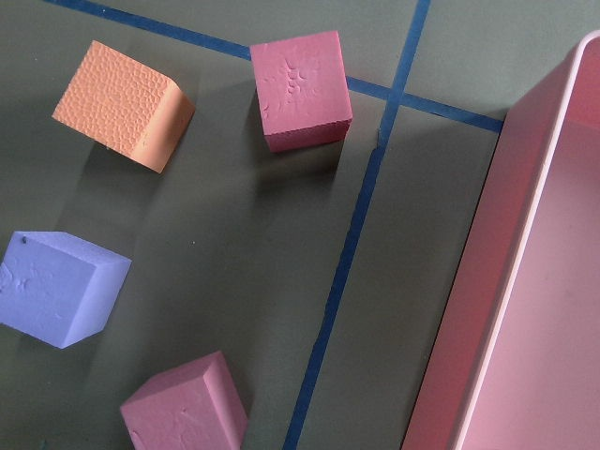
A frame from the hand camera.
The spot at pixel 257,21 has a depth from the camera of 348 mm.
Given the spot at pixel 258,79 and the spot at pixel 175,172, the farther one from the lens is the spot at pixel 175,172.
Relative to the camera, the spot at pixel 324,59 sits at a depth of 288 mm.
The spot at pixel 152,282 lies at roughly 343 mm from the camera.
Along the camera's viewing axis, the spot at pixel 354,305 is 339 mm out.
Along the camera's viewing axis, the spot at pixel 41,111 is 349 mm out.
The direct distance between the spot at pixel 257,21 and the spot at pixel 152,282 works out to 225 mm.
The straight-line distance between the spot at pixel 354,305 and the spot at pixel 41,111 is 295 mm.
